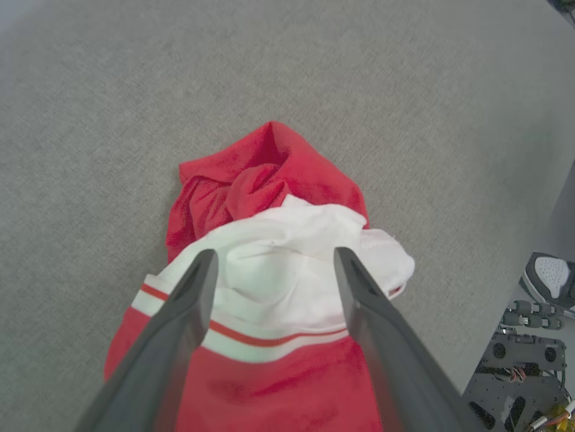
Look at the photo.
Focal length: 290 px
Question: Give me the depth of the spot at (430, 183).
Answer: Close to 0.252 metres.

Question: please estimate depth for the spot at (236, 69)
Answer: Close to 0.239 metres.

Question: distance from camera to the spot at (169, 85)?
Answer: I'd estimate 0.227 metres.

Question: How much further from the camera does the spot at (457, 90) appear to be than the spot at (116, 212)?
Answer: It's 0.085 metres farther away.

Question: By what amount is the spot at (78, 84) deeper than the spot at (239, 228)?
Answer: Just about 0.087 metres.

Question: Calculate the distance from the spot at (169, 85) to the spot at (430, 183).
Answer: About 0.225 metres apart.

